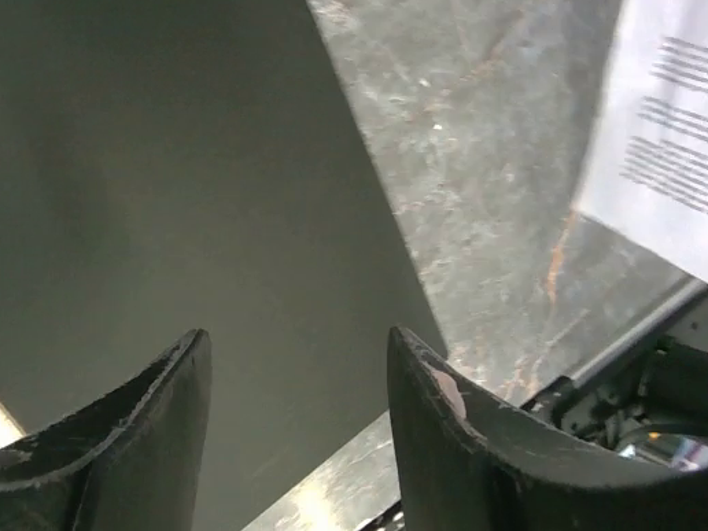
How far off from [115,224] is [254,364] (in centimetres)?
9.4

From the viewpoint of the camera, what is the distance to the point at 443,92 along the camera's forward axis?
31.5 cm

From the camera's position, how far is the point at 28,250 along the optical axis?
0.722 ft

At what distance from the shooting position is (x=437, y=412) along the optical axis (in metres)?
0.09

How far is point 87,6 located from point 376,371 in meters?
0.22

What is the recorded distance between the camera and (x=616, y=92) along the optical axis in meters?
0.33

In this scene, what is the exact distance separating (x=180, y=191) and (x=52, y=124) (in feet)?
0.18

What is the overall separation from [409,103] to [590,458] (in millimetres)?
253

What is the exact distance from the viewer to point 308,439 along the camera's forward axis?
1.012ft

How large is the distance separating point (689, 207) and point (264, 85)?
0.22 m

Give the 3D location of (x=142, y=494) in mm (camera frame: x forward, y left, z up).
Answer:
(82, 30, -33)

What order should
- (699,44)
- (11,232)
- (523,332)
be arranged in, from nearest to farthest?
(11,232)
(699,44)
(523,332)

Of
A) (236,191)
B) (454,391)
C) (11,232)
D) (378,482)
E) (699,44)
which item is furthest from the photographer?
(378,482)

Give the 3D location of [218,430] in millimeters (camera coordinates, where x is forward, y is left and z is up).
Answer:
(279, 65, -79)

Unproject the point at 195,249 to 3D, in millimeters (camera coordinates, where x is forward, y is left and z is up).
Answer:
(257, 70, 7)

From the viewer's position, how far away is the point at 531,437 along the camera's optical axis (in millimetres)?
84

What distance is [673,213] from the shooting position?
0.32 metres

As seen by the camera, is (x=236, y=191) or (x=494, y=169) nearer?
(x=236, y=191)

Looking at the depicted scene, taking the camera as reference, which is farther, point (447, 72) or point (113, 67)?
point (447, 72)

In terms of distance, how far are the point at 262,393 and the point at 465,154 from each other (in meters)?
0.17

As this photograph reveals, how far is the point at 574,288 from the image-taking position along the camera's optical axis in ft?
1.32

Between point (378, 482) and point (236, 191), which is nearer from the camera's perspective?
point (236, 191)

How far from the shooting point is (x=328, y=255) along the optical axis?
29.5cm
